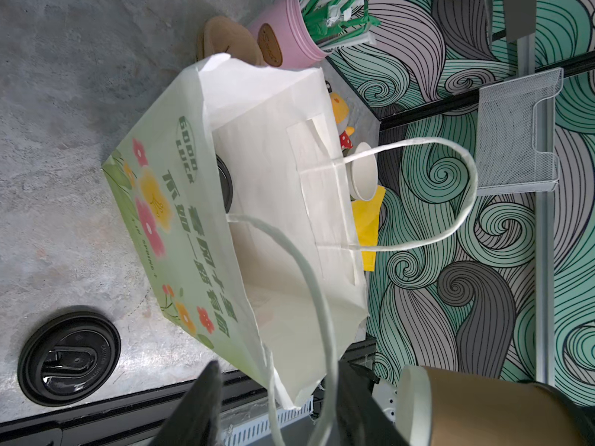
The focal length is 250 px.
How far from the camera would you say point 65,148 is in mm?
269

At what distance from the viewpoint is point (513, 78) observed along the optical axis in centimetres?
70.0

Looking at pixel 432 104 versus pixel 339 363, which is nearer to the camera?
pixel 339 363

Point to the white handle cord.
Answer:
(323, 308)

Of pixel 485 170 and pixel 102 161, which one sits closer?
pixel 102 161

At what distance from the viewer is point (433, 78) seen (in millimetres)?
793

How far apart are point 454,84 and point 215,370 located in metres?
0.98

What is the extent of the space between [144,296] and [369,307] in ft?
2.52

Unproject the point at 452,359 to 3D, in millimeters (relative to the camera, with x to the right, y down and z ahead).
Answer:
(438, 364, 739)

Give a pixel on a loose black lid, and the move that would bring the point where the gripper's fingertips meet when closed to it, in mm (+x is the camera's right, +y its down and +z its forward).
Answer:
[68, 355], offset (-237, 80, 152)

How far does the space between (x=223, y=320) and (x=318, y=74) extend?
0.18m

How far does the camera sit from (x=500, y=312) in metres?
0.70

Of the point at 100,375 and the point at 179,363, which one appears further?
the point at 179,363

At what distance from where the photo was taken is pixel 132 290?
1.037 ft

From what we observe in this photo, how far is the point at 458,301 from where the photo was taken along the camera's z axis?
0.76m

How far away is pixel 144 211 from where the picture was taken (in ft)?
0.77

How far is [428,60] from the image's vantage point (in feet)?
2.40

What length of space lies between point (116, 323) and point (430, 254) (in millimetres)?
835

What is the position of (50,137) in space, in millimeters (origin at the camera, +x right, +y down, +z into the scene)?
(-276, -90, 259)
